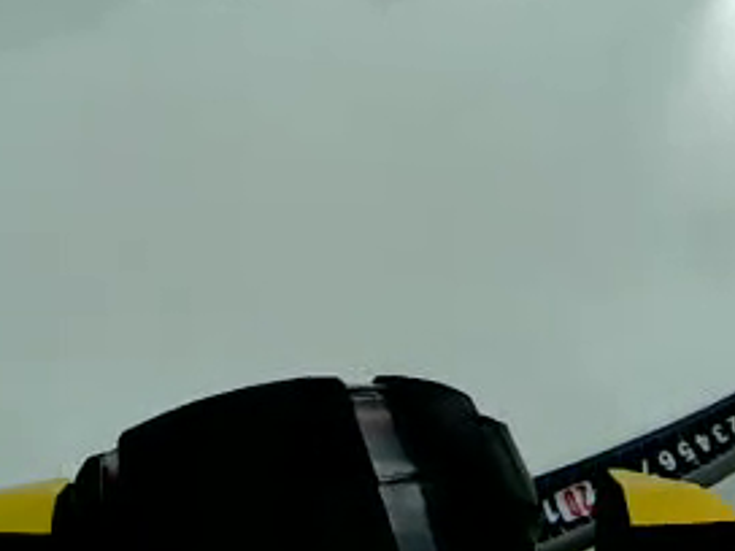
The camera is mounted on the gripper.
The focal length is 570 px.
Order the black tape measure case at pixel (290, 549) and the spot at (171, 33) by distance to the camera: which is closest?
the black tape measure case at pixel (290, 549)

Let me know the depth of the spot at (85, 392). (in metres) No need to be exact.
0.16 metres

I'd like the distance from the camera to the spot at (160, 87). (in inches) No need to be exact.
11 inches

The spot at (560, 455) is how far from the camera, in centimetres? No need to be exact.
18 centimetres

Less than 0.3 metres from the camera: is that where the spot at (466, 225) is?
yes

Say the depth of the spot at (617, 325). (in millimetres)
218 millimetres

